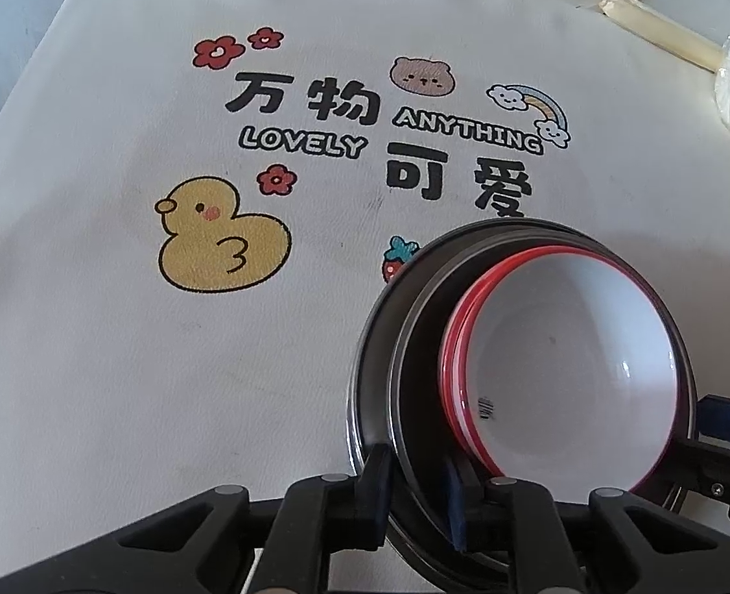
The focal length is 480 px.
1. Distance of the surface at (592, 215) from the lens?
In camera coordinates, the surface at (592, 215) has a depth of 0.251 m.
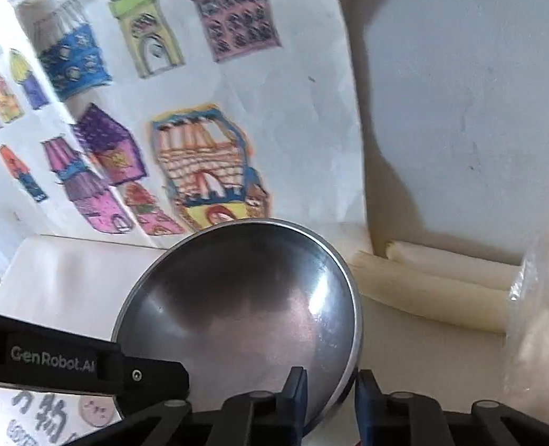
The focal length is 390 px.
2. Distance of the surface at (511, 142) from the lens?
In camera coordinates, the surface at (511, 142) has a depth of 0.141 m.
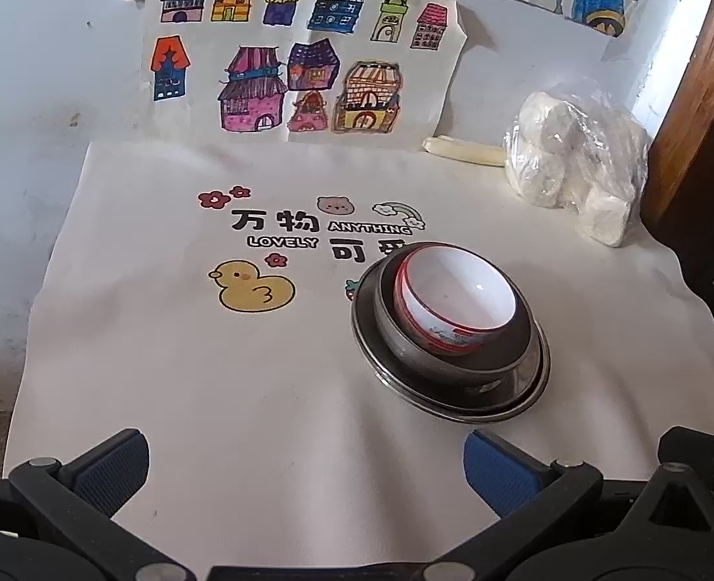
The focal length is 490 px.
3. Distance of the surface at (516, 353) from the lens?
In camera coordinates, the surface at (516, 353) has a depth of 0.330 m.
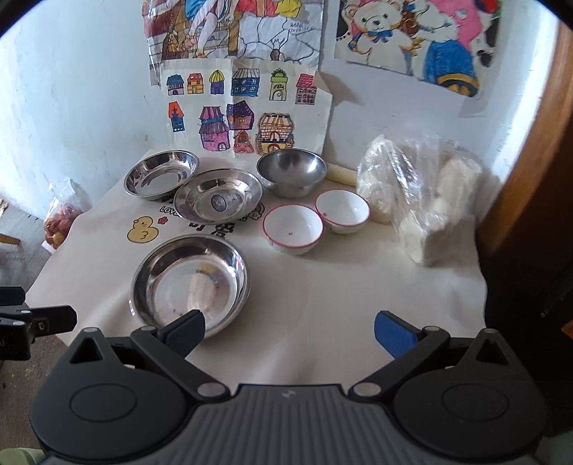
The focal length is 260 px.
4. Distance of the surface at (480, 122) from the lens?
In camera coordinates, the surface at (480, 122) has a depth of 0.343 m.
